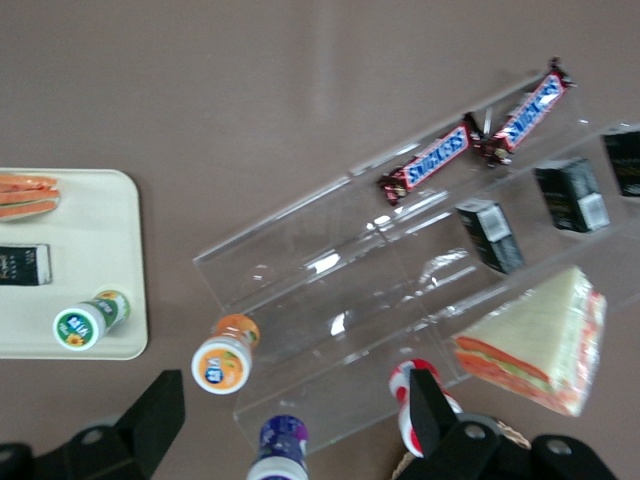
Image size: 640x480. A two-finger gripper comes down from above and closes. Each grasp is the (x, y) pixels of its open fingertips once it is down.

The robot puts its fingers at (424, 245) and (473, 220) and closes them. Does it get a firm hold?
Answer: No

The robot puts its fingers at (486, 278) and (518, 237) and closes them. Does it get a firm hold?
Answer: Yes

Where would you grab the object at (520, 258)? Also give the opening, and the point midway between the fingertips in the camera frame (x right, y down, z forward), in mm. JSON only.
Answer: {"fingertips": [[452, 246], [528, 234]], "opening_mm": 83, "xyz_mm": [179, 0, 412]}

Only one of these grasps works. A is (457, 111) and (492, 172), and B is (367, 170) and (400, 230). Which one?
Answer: A

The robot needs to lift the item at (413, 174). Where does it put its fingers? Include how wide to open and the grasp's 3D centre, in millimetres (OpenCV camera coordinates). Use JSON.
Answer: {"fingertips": [[454, 112], [489, 173]], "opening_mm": 90, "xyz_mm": [187, -123, 486]}

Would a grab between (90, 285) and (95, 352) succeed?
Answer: Yes

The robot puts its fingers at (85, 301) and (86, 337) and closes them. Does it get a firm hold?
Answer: No

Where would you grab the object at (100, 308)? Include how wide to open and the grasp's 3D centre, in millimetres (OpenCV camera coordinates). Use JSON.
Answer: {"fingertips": [[74, 295], [108, 344]], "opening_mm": 75, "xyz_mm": [-297, 102, 487]}

